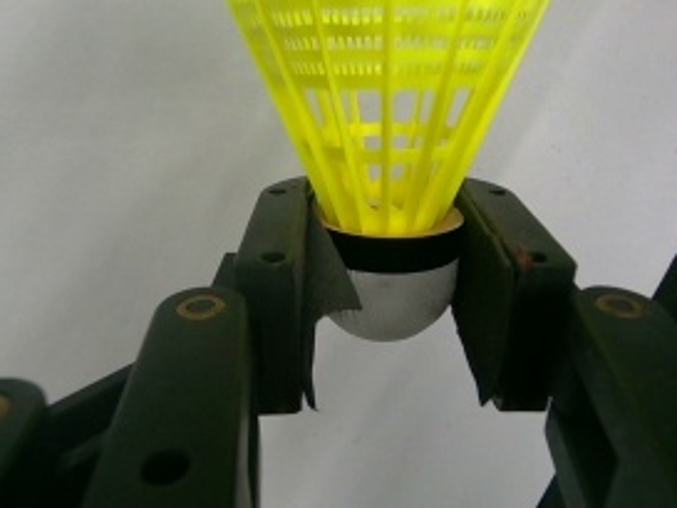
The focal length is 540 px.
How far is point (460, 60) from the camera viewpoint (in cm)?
6.6

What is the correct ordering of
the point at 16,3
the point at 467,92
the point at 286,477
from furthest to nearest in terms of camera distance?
the point at 286,477 → the point at 16,3 → the point at 467,92

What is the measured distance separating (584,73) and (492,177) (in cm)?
4.6

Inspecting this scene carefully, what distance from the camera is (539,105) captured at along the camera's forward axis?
16.8cm

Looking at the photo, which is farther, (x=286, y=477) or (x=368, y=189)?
(x=286, y=477)

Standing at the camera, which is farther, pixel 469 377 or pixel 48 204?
pixel 469 377

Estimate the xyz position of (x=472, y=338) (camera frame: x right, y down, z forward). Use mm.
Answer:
(23, 14, 90)

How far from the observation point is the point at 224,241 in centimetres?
15.1

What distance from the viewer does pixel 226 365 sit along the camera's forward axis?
63 mm

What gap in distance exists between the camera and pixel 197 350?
0.212 ft

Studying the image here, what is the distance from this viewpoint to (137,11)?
0.463ft

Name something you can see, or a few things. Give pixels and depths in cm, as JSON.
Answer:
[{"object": "birdie", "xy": [393, 110], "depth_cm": 6.9}]

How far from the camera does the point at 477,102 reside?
0.070 metres

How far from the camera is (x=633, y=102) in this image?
17.5 centimetres

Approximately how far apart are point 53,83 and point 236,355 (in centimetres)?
11.0

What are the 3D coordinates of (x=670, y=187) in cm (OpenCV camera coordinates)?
(11.4, -2.3, 18.1)

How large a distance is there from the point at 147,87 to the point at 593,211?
0.464ft
